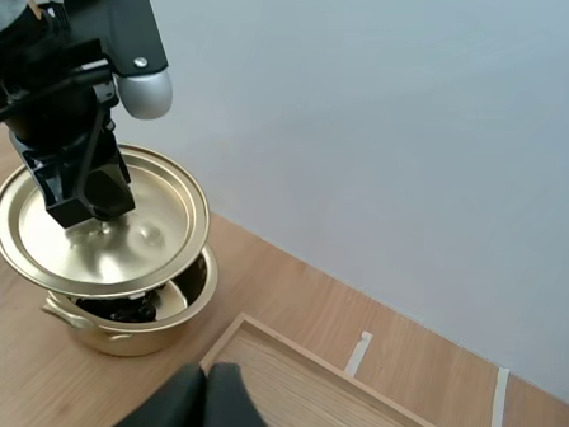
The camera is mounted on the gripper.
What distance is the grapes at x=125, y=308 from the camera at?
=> 42.6 centimetres
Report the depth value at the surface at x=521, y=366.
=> 57.6 centimetres
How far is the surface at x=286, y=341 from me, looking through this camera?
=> 50.3 centimetres
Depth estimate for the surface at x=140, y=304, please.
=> 43.5 centimetres
